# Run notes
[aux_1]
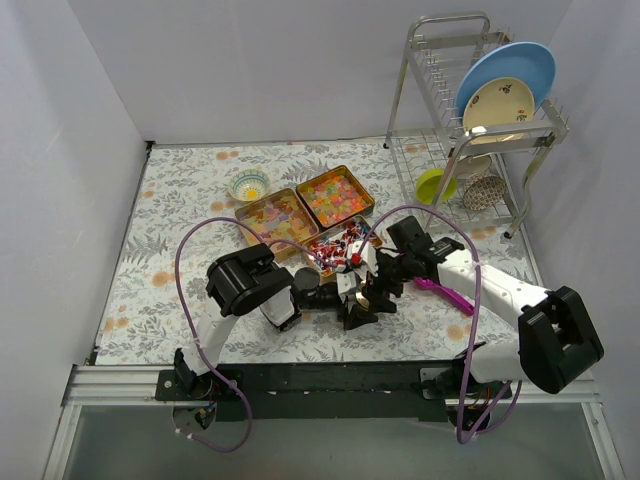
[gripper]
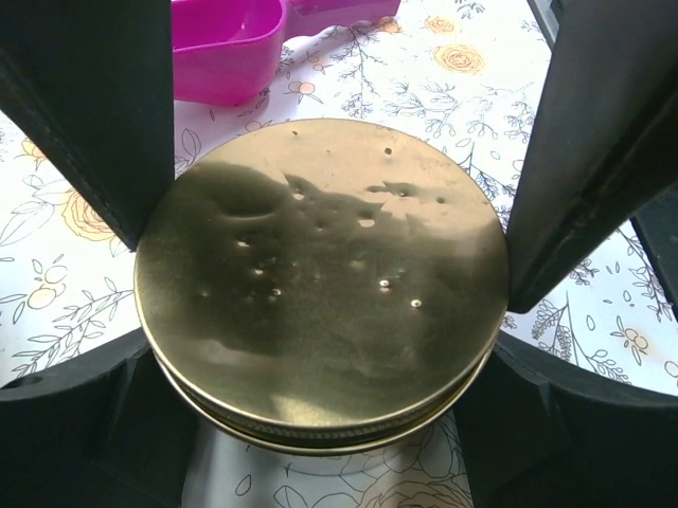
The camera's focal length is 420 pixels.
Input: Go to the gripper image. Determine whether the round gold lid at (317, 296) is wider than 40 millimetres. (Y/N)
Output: Y
